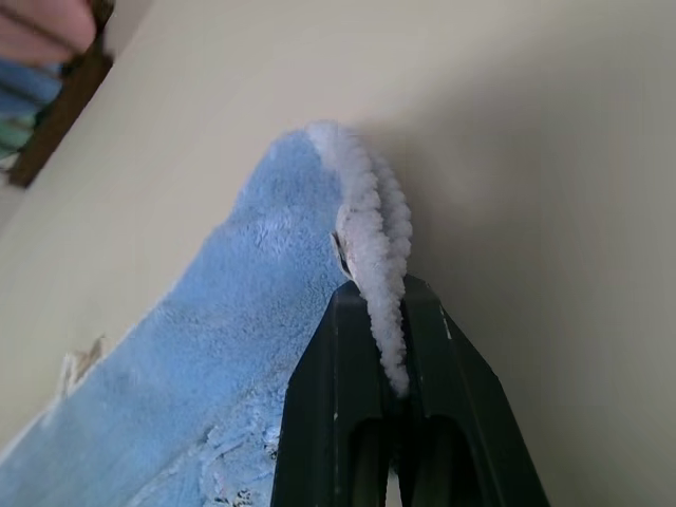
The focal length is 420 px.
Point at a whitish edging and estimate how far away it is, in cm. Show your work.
Location: (373, 247)
Opposite edges: (347, 263), (410, 245)
Size in pixels = sqrt((410 - 347)**2 + (263 - 245)**2) = 66 px
Actual size ~ 1.2 cm
Depth = focal length * actual size / size in pixels = 420 * 1.2 / 66 = 7.6 cm
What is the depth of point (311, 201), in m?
0.11
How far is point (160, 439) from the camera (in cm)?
13.5
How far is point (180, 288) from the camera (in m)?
0.14
